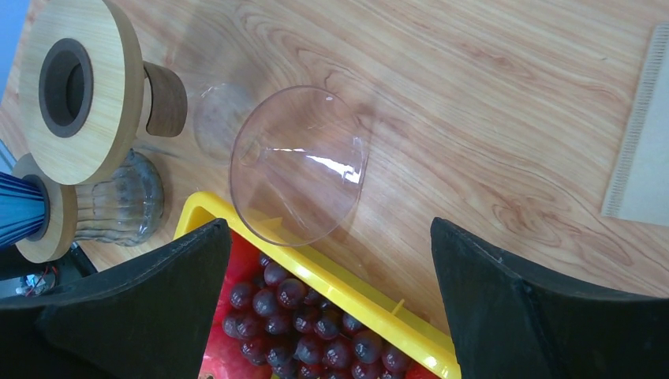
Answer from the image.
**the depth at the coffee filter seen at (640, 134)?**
It's about 19.8 centimeters away.

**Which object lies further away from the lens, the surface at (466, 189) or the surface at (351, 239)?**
Looks like the surface at (351, 239).

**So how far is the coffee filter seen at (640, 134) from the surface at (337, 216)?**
I'd say 20.6 centimeters.

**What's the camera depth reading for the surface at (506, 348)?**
8.5 centimeters or so.

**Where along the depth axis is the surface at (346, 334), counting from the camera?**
Roughly 23.3 centimeters.

